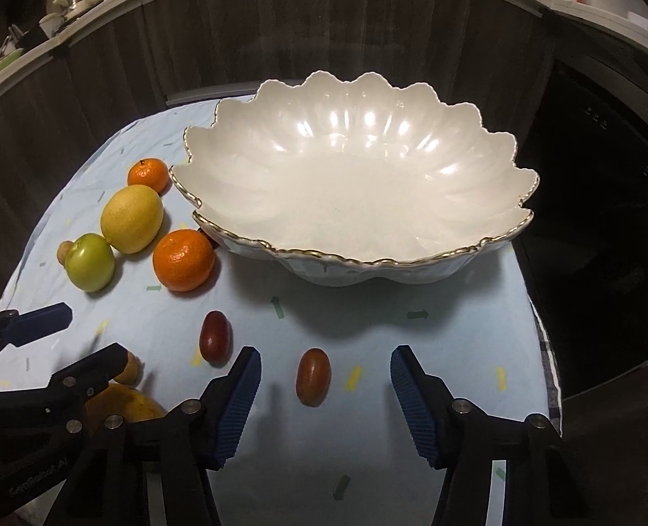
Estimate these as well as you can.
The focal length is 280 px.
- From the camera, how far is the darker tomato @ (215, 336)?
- 15.3 cm
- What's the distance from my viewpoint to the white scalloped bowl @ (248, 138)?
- 25.7 cm
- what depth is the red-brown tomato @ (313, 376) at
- 14.0 cm
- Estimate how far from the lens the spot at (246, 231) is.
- 19.1 cm
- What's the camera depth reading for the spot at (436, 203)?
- 23.0 cm
